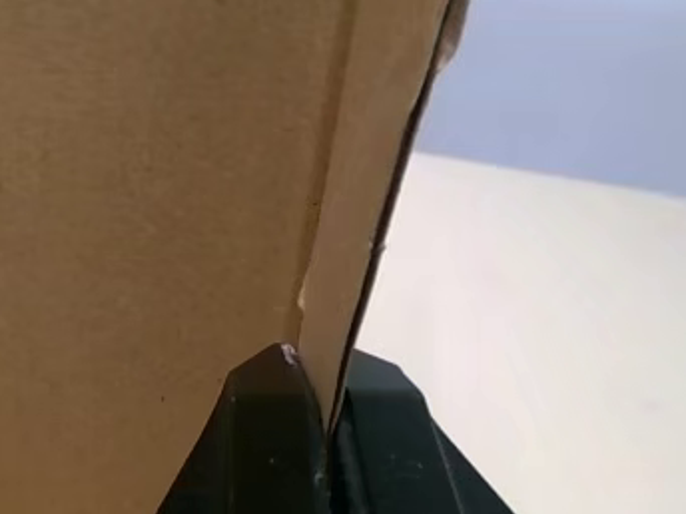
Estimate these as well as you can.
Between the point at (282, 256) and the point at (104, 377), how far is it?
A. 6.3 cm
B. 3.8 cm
B
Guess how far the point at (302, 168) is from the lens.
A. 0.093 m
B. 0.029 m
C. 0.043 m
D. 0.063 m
A
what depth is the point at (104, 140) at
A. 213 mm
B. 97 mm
B
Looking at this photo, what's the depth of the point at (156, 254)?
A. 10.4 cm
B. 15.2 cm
A
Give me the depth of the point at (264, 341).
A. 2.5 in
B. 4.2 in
B
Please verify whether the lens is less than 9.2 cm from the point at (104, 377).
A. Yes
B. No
B
